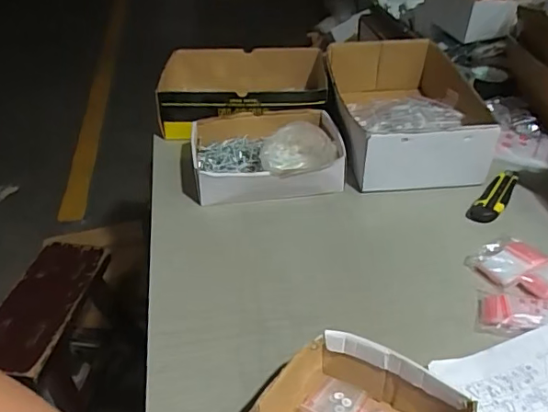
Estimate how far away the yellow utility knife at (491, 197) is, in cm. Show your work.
Opposite edges: (517, 172), (474, 221)
Actual size across the view ≈ 9.8 cm
Size in the image = sqrt((517 - 474)^2 + (221 - 172)^2) = 65 px
Focal length ≈ 520 px
Depth = focal length * actual size / size in the image = 520 * 9.8 / 65 = 78.4 cm
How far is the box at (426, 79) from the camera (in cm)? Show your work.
Opposite edges: (336, 116), (493, 116)
Actual size across the view ≈ 26.7 cm
Size in the image = 493 - 336 = 157 px
Depth = focal length * actual size / size in the image = 520 * 26.7 / 157 = 88.4 cm
